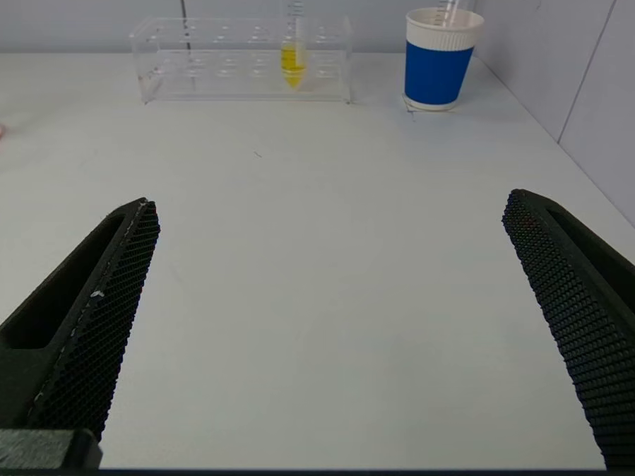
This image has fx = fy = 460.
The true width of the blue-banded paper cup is 6 centimetres.
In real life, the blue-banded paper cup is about 9 centimetres long.
